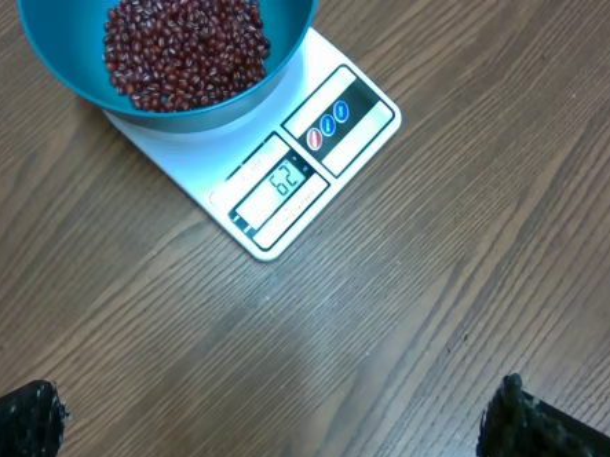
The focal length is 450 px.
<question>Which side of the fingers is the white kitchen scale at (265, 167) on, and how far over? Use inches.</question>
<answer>Left: 0.4 inches.</answer>
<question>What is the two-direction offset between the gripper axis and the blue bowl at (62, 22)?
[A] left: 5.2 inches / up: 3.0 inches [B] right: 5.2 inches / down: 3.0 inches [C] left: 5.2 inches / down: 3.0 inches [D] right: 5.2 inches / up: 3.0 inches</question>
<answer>A</answer>
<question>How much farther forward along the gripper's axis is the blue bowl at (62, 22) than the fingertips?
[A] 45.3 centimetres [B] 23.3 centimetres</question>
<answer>B</answer>
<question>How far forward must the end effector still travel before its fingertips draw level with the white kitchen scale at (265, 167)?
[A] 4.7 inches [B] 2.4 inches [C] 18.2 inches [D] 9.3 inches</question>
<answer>D</answer>
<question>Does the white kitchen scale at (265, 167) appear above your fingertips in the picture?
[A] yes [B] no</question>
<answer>A</answer>
